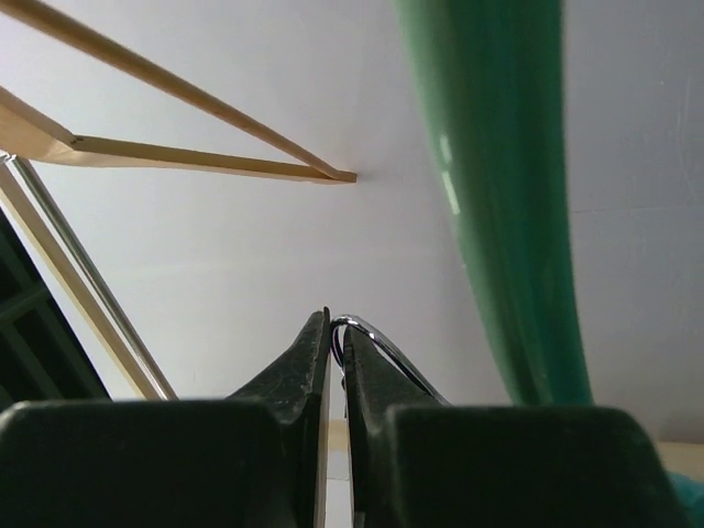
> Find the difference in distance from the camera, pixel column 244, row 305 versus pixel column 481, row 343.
About 97 millimetres
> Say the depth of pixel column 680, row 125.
About 323 millimetres
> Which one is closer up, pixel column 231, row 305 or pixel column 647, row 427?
Pixel column 647, row 427
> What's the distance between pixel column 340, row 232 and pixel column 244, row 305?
About 190 millimetres
